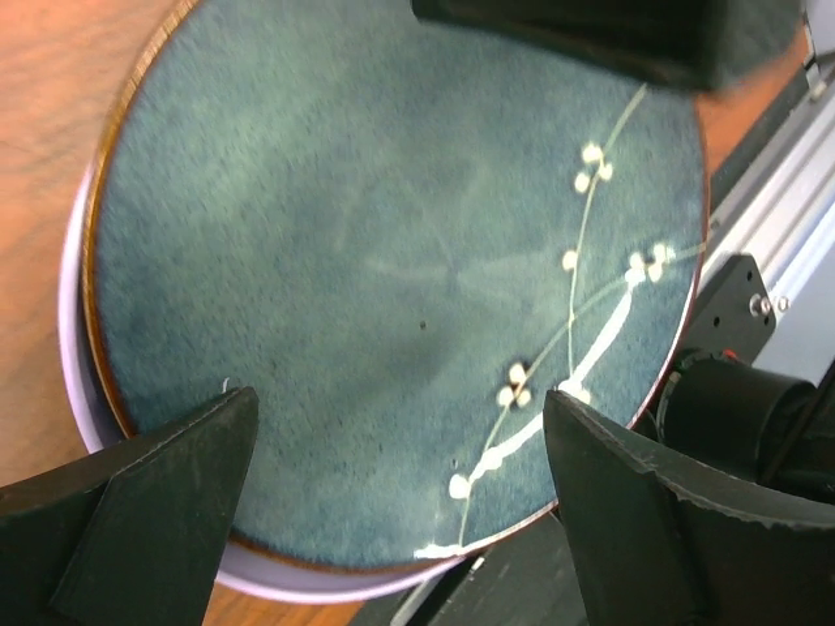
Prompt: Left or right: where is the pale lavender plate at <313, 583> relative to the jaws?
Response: left

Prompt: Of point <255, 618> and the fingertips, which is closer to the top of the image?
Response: the fingertips

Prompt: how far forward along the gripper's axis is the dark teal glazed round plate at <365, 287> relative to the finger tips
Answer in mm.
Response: ~28 mm

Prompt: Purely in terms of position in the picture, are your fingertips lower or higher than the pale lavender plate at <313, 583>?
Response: higher

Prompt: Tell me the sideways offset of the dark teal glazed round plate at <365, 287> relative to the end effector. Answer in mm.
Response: 10 mm left

